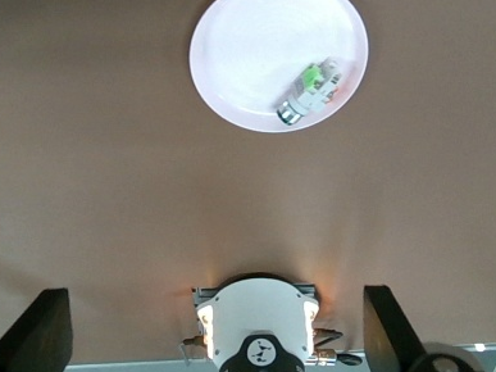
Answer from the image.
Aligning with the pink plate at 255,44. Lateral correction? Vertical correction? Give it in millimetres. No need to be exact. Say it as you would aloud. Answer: Right twenty millimetres, then up ninety-one millimetres.
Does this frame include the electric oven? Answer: No.
